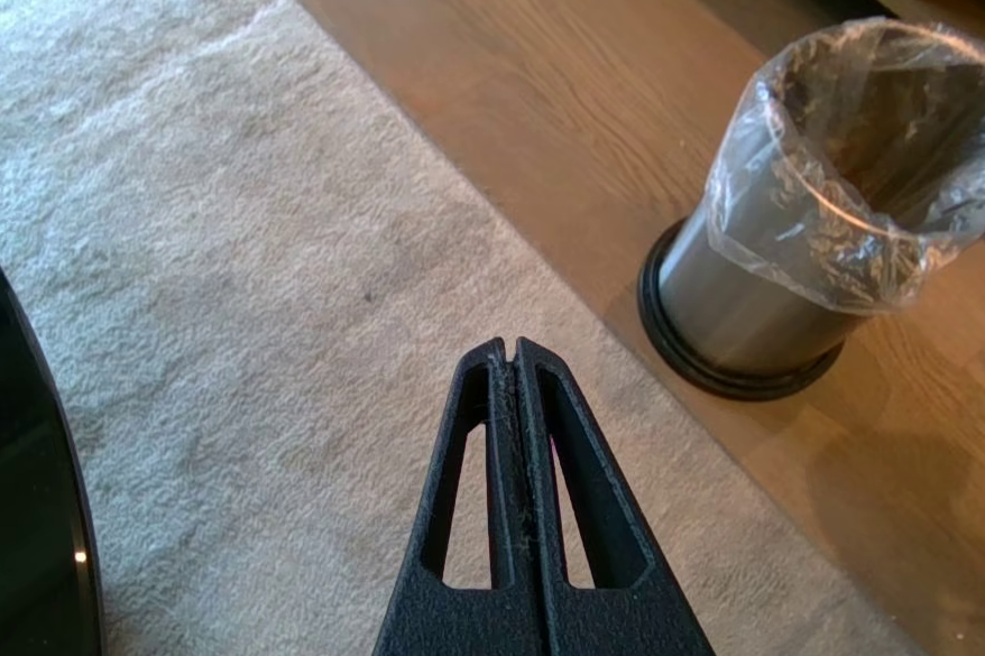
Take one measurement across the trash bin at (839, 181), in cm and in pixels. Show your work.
Real span ≈ 20.8 cm
Edge pixels: (775, 59), (905, 305)
Span in pixels = √((905 − 775)² + (305 − 59)²) = 278 px
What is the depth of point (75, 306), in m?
0.803
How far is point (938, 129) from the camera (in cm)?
58.3
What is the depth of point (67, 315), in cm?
80.0
